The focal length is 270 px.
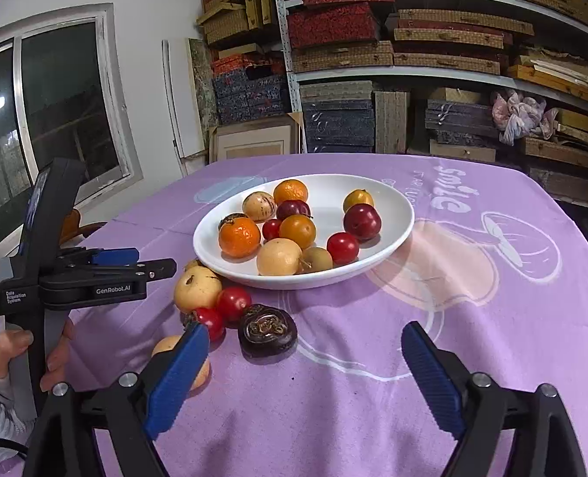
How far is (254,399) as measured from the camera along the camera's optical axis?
0.154 metres

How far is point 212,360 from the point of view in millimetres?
186

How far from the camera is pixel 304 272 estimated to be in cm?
23.2

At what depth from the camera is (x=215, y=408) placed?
0.149 m

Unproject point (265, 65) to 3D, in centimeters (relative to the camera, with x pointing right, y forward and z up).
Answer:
(-20.0, 152.3, 117.0)

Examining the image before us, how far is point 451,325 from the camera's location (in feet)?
0.569

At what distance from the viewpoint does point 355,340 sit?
186mm

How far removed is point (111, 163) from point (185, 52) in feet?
2.752

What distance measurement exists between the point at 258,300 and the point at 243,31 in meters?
1.717

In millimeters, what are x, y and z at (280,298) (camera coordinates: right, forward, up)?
(-12, 239, -55)

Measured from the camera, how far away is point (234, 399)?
6.11 inches

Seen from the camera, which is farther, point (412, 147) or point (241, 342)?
point (412, 147)

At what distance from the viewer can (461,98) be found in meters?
0.986

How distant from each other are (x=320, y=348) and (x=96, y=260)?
0.762 ft

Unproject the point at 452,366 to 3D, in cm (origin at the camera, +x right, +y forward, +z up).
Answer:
(5.3, 7.0, -4.2)

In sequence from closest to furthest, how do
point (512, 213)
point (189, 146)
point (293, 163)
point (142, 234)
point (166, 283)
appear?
1. point (166, 283)
2. point (512, 213)
3. point (142, 234)
4. point (293, 163)
5. point (189, 146)

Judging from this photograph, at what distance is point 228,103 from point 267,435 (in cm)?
183.7

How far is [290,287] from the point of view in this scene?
0.216 m

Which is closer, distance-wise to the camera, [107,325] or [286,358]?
[286,358]

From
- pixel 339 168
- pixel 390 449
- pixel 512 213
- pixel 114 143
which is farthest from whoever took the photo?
pixel 114 143

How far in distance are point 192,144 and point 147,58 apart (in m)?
0.674

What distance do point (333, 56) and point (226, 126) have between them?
0.780m

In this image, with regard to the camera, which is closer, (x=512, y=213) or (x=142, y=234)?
(x=512, y=213)
